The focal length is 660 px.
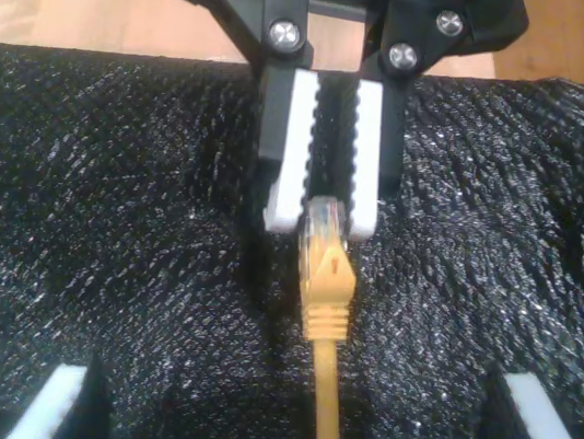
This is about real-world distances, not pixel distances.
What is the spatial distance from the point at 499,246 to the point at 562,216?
52mm

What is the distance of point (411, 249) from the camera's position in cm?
44.6

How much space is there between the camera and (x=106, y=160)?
1.531ft

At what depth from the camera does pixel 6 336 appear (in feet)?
1.37

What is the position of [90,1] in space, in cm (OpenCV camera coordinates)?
(-20.0, -21.6, 66.8)

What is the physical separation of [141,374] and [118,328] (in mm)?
33

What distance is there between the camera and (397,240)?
1.470ft

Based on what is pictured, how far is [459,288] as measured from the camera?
0.44 meters

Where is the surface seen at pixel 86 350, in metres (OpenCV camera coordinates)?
(-0.126, 0.081, 0.415)

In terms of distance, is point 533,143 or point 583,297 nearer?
point 583,297

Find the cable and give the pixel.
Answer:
(327, 392)

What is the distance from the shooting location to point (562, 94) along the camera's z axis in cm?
50.2

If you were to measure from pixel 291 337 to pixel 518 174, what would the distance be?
199mm

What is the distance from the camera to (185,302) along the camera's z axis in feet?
1.41

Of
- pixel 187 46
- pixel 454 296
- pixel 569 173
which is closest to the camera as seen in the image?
pixel 454 296

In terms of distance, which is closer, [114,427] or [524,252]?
[114,427]

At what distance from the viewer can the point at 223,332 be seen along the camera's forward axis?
0.42 metres

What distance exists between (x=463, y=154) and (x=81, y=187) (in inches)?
10.52
